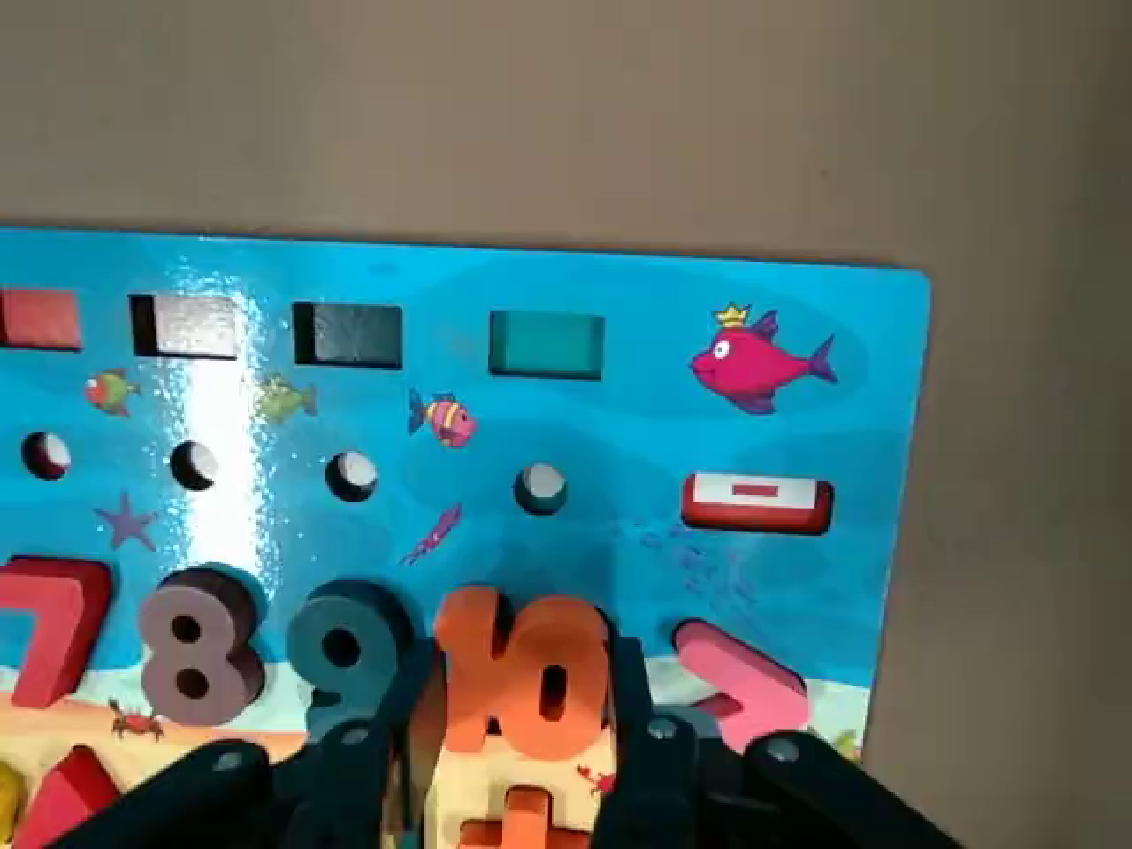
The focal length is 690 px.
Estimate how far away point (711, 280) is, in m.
0.14
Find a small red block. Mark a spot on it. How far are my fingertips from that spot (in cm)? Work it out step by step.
Where the fingertips would meet: at (530, 667), depth ~ 15.6 cm
Small red block: at (38, 317), depth ~ 15.9 cm
Ahead = object depth - fingertip depth = 15.9 - 15.6 = 0.3 cm
Right of the fingertips ~ -11.6 cm
Down from the fingertips ~ -8.0 cm
Total distance = sqrt(ahead**2 + right**2 + down**2) = sqrt(0.3**2 + (-11.6)**2 + (-8.0)**2) = 14.1 cm
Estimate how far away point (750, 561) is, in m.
0.16
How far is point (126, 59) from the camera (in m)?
0.15
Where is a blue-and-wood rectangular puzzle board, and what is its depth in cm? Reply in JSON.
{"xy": [627, 372], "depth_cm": 15.0}
